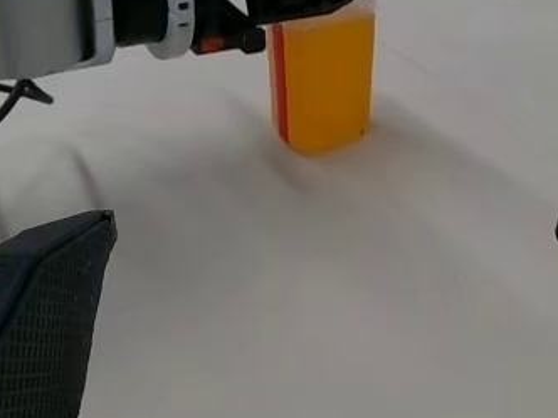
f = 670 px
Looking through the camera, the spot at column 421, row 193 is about 0.371 metres away.
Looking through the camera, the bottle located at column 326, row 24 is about 0.353 metres away.
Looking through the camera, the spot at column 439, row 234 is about 0.344 metres away.
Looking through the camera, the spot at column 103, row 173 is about 0.402 metres away.
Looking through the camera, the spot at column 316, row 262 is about 0.331 metres away.
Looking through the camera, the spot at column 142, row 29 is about 0.316 metres away.
